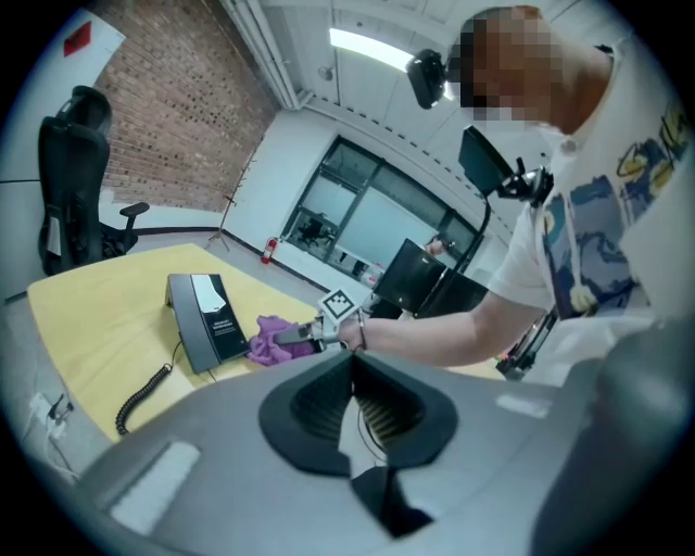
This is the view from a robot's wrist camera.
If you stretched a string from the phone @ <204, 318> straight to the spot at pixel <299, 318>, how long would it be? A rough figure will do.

I get 31 cm.

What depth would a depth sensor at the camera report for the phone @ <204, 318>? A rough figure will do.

Roughly 23 cm.

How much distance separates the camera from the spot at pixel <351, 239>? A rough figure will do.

I'd estimate 290 cm.

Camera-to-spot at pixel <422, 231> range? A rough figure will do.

Roughly 292 cm from the viewpoint.

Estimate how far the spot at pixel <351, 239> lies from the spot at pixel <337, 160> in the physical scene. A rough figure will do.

Straight line: 148 cm.

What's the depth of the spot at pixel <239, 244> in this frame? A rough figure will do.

The camera is 250 cm from the spot at pixel <239, 244>.

